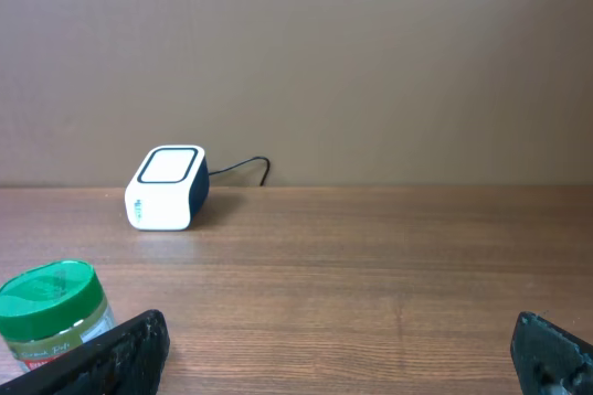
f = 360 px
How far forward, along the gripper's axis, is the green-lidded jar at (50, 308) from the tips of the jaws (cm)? 12.2
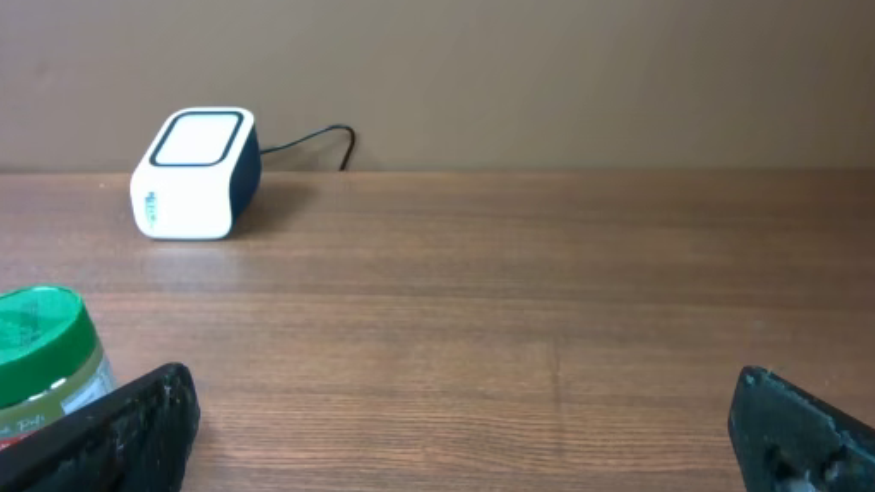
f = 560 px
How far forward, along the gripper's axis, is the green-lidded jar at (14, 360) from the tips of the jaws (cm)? 12.2
